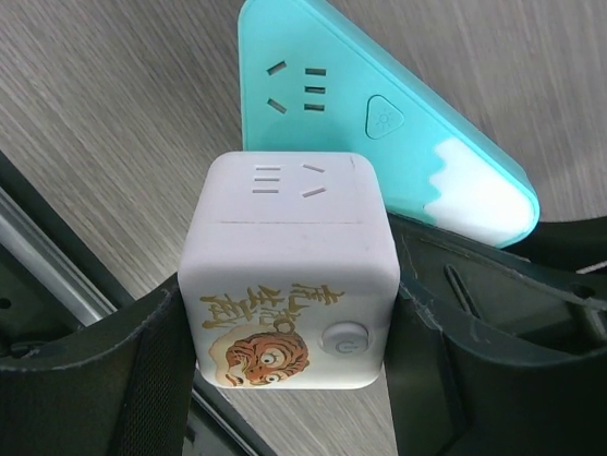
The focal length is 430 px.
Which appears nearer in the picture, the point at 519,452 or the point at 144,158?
the point at 519,452

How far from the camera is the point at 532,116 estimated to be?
0.261m

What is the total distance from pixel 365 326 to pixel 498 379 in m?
0.056

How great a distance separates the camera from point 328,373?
0.127 metres

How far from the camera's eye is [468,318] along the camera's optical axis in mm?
97

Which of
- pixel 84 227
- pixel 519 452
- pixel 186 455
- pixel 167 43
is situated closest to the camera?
pixel 519 452

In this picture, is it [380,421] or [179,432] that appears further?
[380,421]

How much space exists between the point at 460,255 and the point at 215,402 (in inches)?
7.81

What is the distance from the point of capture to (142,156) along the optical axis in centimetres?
21.5

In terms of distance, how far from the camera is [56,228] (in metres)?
0.223

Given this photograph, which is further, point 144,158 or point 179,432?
point 144,158

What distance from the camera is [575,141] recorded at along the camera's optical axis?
27.6 cm

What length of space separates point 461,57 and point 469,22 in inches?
0.72

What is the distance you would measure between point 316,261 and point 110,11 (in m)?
0.161

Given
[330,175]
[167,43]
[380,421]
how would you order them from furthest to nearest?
[380,421]
[167,43]
[330,175]

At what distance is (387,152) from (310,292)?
7.4 centimetres

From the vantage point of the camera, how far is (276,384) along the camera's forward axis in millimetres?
129

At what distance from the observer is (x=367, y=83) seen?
151mm

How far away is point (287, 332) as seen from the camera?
117mm

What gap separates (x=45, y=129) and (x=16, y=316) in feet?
0.331

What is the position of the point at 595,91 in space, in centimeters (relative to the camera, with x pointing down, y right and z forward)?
(-8.6, 18.5, 26.5)

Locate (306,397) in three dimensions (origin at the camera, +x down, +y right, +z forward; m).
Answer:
(0.118, 0.002, 0.299)

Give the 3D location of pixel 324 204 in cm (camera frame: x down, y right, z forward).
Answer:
(-0.7, 0.6, 12.5)
